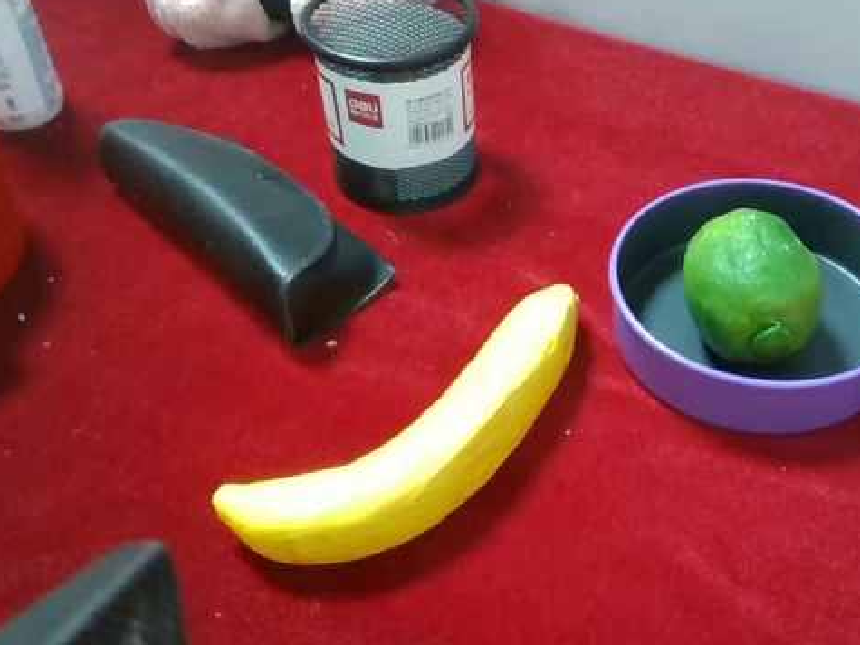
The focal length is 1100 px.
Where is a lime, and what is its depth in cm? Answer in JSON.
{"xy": [754, 283], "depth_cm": 48.5}
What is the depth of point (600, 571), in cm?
44.6
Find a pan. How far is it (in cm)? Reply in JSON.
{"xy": [663, 357], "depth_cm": 48.8}
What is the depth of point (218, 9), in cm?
69.8
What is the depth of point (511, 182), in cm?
63.0
